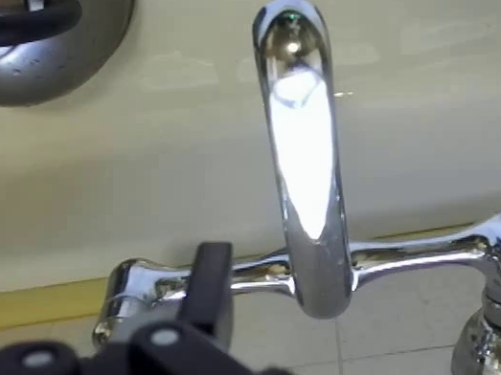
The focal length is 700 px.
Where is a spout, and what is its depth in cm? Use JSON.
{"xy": [287, 28], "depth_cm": 25.3}
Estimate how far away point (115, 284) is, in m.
0.37
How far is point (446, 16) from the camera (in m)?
0.61
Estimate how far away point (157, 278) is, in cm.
36.9
